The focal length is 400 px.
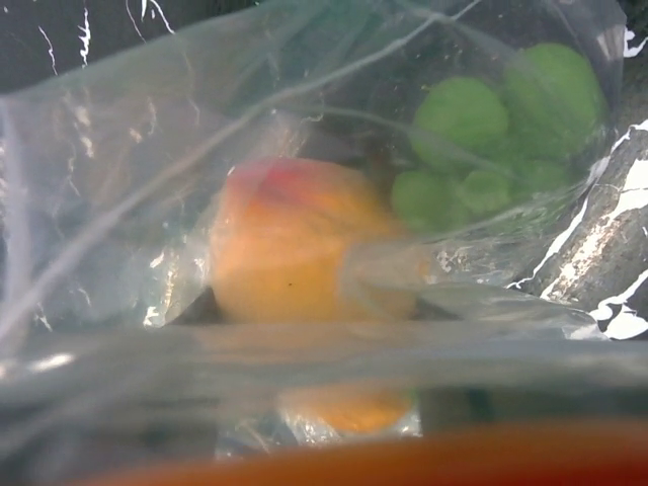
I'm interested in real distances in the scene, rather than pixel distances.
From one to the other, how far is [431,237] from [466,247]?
0.63 inches

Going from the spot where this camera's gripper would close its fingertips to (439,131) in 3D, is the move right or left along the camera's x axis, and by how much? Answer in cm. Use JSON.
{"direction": "right", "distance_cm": 4.2}

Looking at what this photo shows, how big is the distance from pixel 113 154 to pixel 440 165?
0.515ft

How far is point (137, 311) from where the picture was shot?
0.25 m

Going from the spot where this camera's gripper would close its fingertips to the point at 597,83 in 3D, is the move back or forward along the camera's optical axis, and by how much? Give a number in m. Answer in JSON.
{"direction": "back", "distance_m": 0.024}

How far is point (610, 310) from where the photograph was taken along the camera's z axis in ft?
0.53

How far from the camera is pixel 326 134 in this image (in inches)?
6.26

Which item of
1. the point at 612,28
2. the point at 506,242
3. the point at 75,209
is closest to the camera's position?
the point at 612,28

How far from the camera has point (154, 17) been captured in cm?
15.8

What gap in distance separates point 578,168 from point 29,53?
24.1 cm

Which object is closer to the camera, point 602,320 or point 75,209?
point 602,320

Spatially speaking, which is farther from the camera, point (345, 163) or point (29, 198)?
point (29, 198)

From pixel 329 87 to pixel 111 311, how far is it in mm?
202

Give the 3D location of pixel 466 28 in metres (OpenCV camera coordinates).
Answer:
(0.045, -0.071, 0.128)

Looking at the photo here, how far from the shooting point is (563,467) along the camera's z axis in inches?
1.77

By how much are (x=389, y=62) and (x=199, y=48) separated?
0.08 metres

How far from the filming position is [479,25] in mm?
126

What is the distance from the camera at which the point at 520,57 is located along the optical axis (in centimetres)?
12.8

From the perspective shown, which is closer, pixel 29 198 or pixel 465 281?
pixel 465 281

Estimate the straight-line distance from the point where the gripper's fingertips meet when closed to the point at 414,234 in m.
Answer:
0.04

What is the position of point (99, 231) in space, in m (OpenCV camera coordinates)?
(-0.130, -0.009, 0.224)

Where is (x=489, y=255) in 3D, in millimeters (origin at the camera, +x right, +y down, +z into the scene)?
(66, 3, 162)

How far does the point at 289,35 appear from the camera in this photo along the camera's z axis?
0.15 meters

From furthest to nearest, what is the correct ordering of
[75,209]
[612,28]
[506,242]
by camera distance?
[75,209]
[506,242]
[612,28]

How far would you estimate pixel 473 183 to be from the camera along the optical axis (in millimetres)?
147

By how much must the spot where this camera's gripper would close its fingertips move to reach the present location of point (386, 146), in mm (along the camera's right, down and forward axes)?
(24, -58, 4)

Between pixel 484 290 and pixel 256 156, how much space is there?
4.47 inches
